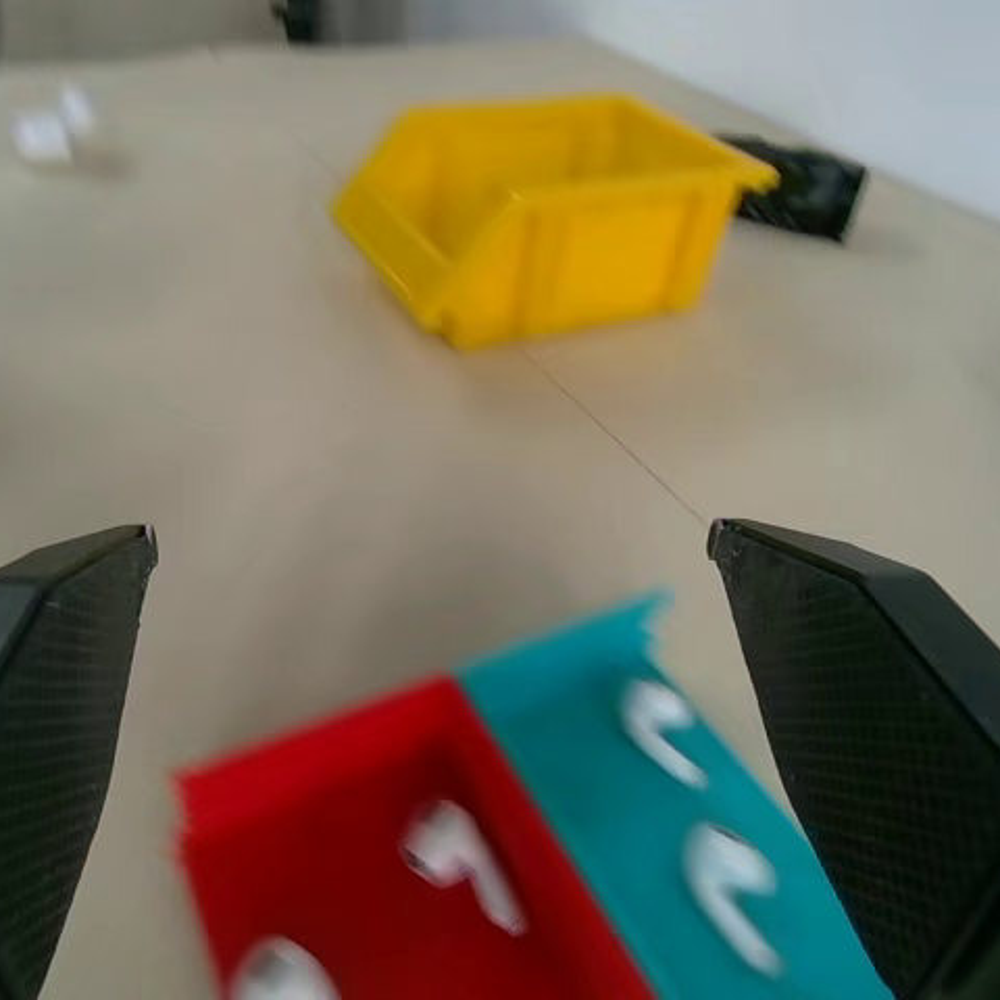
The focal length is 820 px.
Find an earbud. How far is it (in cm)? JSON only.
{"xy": [446, 853], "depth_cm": 20.8}
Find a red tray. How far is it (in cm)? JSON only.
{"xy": [298, 821], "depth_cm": 22.3}
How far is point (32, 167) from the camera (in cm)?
57.5
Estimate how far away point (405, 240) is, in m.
0.409
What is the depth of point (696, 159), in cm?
42.8
